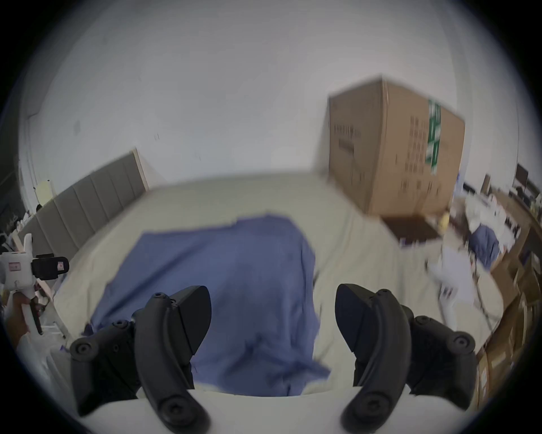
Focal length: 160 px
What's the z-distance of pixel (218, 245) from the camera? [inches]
19.1 inches from the camera.
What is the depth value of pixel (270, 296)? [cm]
Somewhere near 33.1 centimeters.
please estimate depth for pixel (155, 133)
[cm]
It's roughly 92.1 centimeters from the lens.
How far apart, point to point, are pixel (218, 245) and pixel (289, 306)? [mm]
Approximately 288 millimeters.
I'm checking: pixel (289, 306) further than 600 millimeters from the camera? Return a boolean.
False
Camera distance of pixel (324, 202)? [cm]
It's about 66.3 centimeters away.
